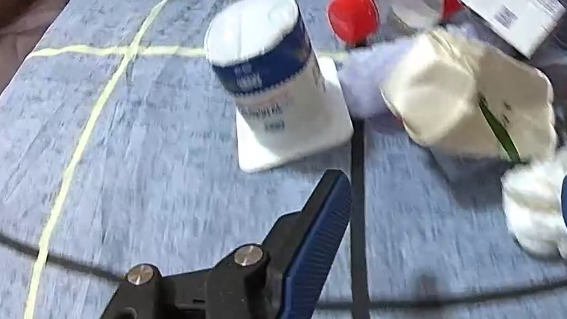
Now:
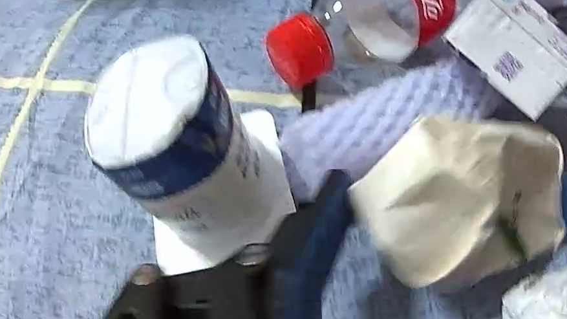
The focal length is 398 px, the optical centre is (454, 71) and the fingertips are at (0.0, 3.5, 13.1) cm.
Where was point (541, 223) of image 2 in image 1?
[532, 134]
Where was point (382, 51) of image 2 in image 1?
[417, 24]
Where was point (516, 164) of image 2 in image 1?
[502, 71]
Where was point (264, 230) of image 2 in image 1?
[327, 134]
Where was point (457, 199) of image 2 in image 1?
[451, 81]
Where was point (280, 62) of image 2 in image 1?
[339, 23]
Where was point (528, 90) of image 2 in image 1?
[521, 33]
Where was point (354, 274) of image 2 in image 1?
[390, 164]
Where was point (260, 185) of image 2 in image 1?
[326, 98]
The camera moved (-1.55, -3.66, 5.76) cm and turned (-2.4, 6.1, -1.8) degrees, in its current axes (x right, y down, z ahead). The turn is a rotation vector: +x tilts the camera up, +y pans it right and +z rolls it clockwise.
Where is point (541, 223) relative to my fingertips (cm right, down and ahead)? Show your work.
In image 1: (532, 134)
Lens distortion: too large to triangulate
Depth ≈ 14.0 cm
Right of the camera ≈ 3.3 cm
Down from the camera ≈ 5.7 cm
Offset = (right, down, depth) - fingertips = (3.3, 5.7, 14.0) - (0.0, 3.5, 13.1) = (3.3, 2.2, 0.9) cm
Would closing now pinch that exact spot? no
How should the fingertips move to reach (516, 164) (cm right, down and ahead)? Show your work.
In image 1: (502, 71)
Lens distortion: small
Corrected for the turn = (502, 71) rotated by (2.4, -6.1, 1.8) degrees = (460, 55)
Shift in y = 55 - 164 = -109 px
Pixels from centre = 55 - 71 = -16 px
Depth = (focal length × move down - pixels from centre × move ahead) / shift = (398 × (-3.66) - (-16) × 5.76) / (-109) = (-1456.68 - (-92.16)) / (-109) = -1364.52 / (-109) = 12.5 cm
Right of the camera = (x - centre x) × depth / focal length = (516 - 454) × 12.5 / 398 = 1.9 cm
Down from the camera = (y - centre y) × depth / focal length = (164 - 71) × 12.5 / 398 = 2.9 cm
Offset = (right, down, depth) - fingertips = (1.9, 2.9, 12.5) - (0.0, 3.5, 13.1) = (1.9, -0.6, -0.6) cm
Would closing now pinch that exact spot? maybe
